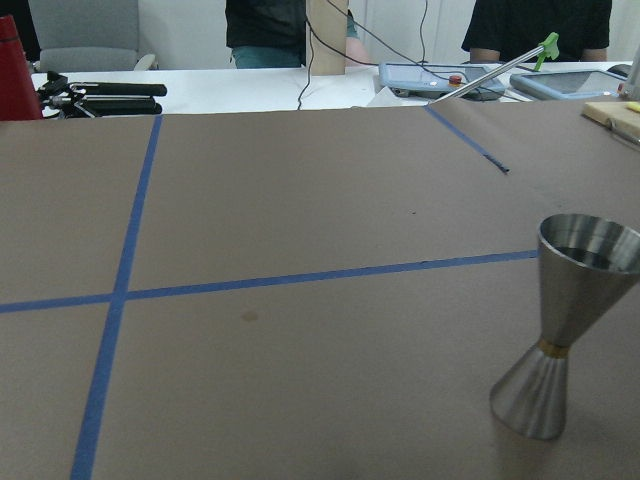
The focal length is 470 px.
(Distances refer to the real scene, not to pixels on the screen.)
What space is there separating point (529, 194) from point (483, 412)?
299mm

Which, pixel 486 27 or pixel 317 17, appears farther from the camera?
pixel 486 27

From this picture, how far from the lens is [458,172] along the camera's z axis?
53.2cm

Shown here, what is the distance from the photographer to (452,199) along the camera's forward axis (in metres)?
0.476

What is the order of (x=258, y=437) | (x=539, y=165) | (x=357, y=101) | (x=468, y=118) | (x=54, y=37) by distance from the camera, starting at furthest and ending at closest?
(x=54, y=37) > (x=357, y=101) > (x=468, y=118) > (x=539, y=165) > (x=258, y=437)

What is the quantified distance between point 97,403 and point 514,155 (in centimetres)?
52.3

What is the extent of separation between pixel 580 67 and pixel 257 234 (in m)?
1.450

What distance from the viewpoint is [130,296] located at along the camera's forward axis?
0.341 meters

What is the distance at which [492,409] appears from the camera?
0.882ft

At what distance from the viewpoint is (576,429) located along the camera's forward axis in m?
0.259

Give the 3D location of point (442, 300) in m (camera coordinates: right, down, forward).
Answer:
(0.091, 0.043, 0.346)

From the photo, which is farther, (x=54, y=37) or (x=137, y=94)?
(x=54, y=37)

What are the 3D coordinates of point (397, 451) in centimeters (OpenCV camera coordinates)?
(4.1, 11.0, 24.5)

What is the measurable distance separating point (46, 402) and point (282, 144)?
1.314 feet

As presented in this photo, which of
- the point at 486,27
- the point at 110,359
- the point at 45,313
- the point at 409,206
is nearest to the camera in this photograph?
the point at 110,359

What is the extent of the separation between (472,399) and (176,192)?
340 millimetres

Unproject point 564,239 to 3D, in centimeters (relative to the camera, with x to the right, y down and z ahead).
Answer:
(11.9, -0.2, 22.6)

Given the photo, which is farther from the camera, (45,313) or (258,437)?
(45,313)

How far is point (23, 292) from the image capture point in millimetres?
340

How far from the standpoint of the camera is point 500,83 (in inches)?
44.93

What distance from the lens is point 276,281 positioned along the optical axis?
36.1cm

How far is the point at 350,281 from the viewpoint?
362 millimetres

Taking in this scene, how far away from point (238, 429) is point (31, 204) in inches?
13.09
